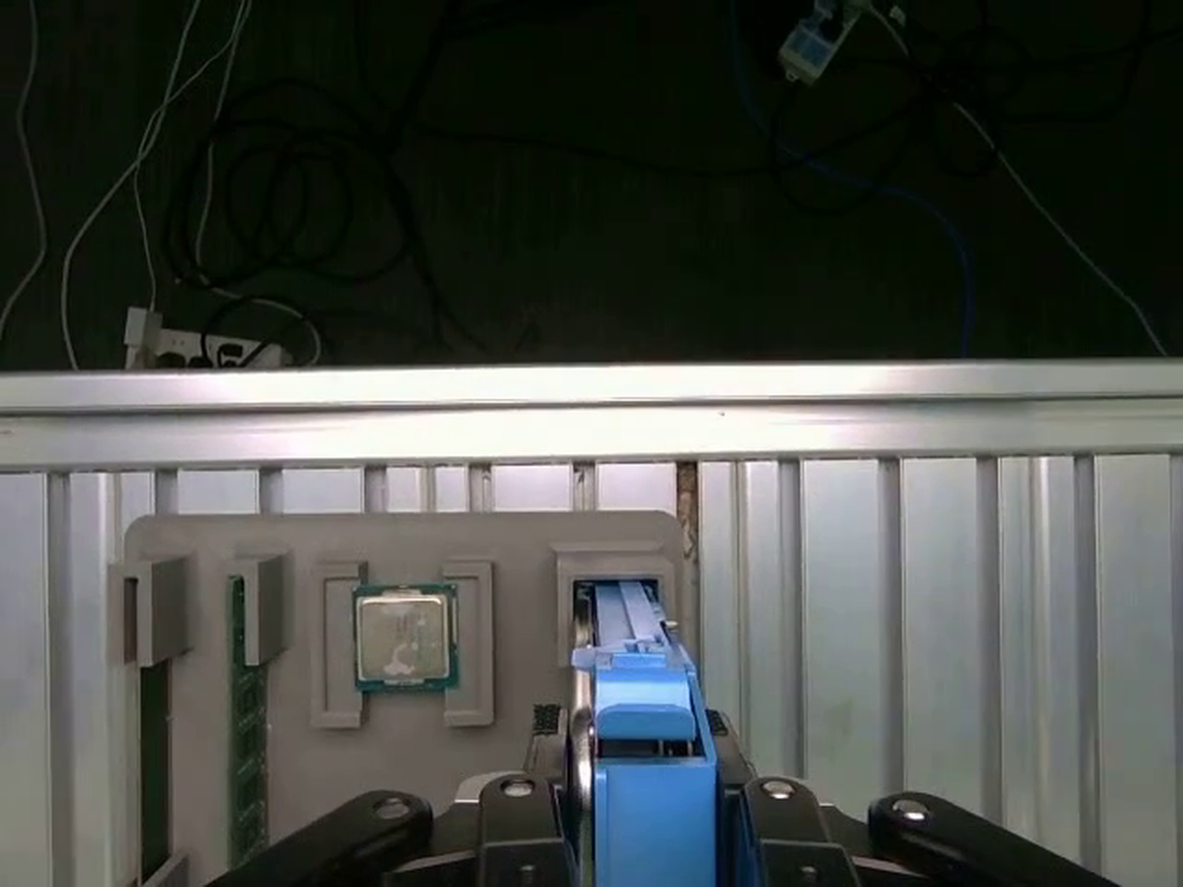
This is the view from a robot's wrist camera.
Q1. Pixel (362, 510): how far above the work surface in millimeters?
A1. It's 0 millimetres up.

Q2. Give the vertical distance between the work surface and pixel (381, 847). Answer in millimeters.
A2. It's 185 millimetres up.

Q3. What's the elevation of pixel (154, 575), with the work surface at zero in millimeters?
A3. Its height is 28 millimetres.

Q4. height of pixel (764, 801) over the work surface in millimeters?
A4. It's 175 millimetres up.

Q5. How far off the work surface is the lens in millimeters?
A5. It's 284 millimetres up.

